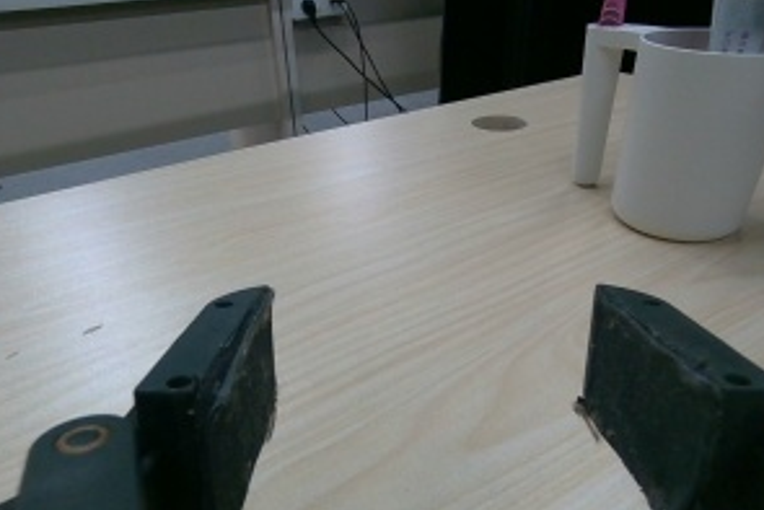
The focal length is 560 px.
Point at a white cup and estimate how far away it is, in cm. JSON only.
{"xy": [710, 97], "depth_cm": 25.7}
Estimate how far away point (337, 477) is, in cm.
17.9
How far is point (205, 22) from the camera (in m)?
1.39
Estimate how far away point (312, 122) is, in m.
1.89
